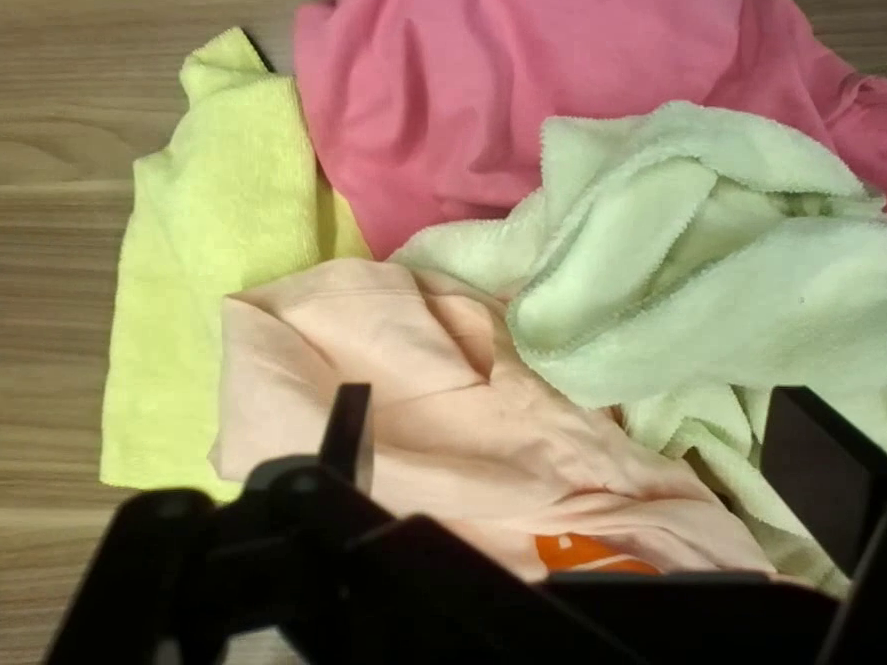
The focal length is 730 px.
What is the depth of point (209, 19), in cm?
35.0
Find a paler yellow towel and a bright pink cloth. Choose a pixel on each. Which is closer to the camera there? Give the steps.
Paler yellow towel: pixel (703, 263), depth ≈ 24.9 cm
Bright pink cloth: pixel (476, 38), depth ≈ 29.1 cm
Comparison: 24.9 < 29.1
Closer to the camera: paler yellow towel
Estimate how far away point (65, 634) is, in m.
0.084
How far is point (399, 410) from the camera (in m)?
0.285
